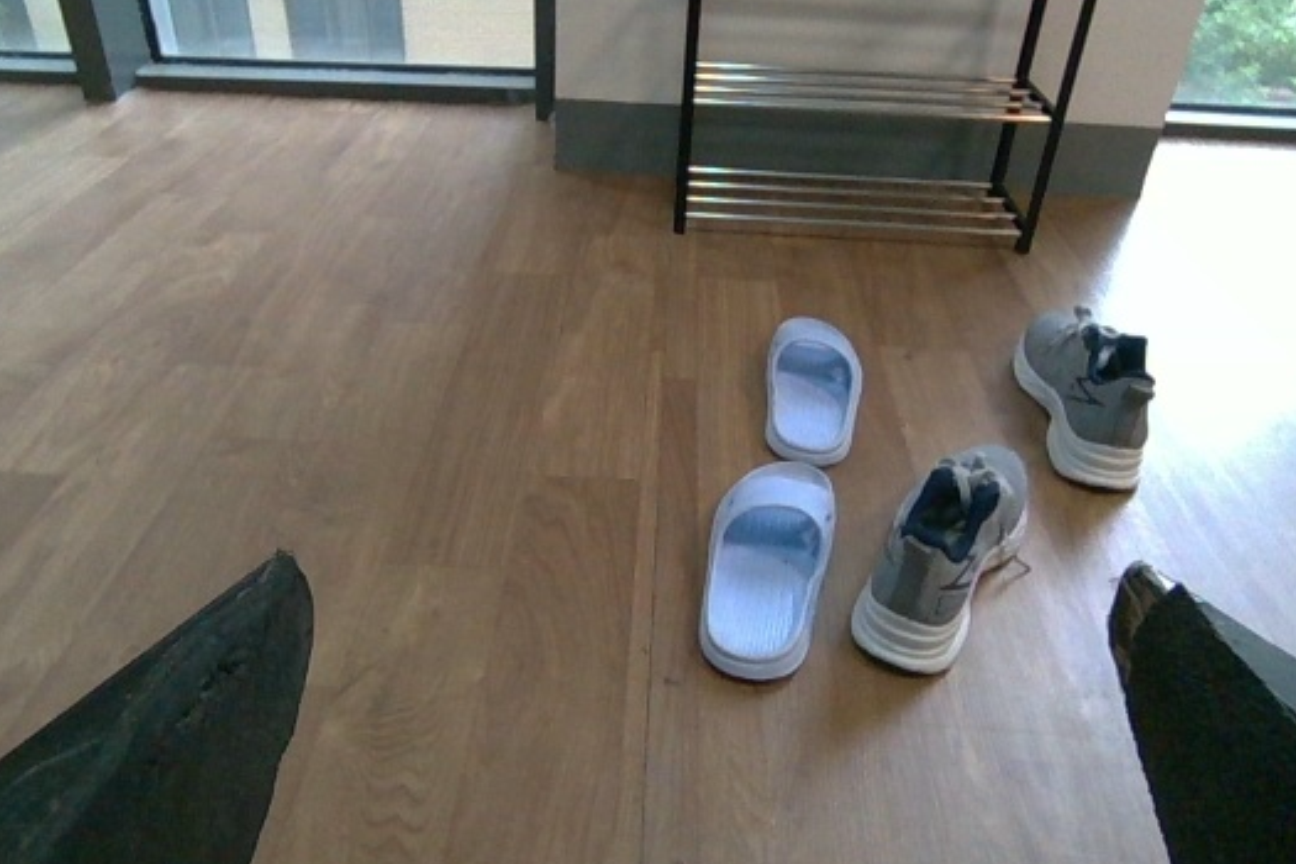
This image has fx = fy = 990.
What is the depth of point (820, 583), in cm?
79.8
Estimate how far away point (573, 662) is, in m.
0.750
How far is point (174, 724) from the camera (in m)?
0.076
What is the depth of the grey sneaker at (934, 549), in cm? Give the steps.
Real size ≈ 7.3 cm
Edge pixels: (893, 526), (979, 575)
Size in the image = √((979 - 893)² + (575 - 526)²) = 99 px
Distance from the camera = focal length · real size / size in the image = 990 · 7.3 / 99 = 73.0 cm
